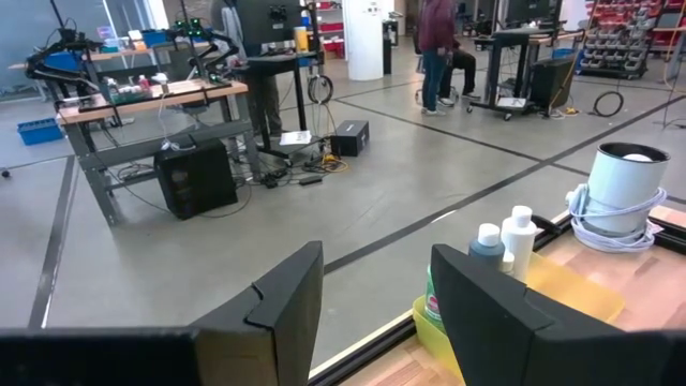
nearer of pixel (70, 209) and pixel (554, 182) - pixel (554, 182)
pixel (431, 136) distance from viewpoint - 2.77 meters
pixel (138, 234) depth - 2.07 meters
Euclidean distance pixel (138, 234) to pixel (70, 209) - 0.80 meters
